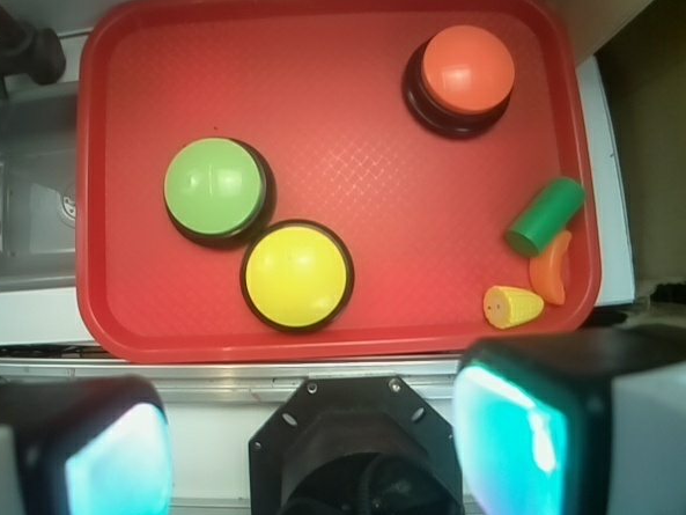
**The red tray at 346,119 is less than 60cm from camera, true? Answer yes or no.**
Yes

**i need the depth for the green button at 215,188**
About 27.2cm

**Which of the two, the surface at 538,88 or the surface at 388,410, is further from the camera?**
The surface at 538,88

**Let me know the depth of the green cylinder at 545,215.**
About 28.9cm

**Tell me if the surface at 231,118 is nearer to the camera than 71cm. Answer yes or no.**
Yes

**The surface at 676,272 is less than 10cm from camera, true? Answer yes or no.**
No

**Is the camera more than 10cm away from the surface at 374,259? Answer yes or no.**
Yes

**distance from camera to the surface at 639,65?**
About 31.1cm

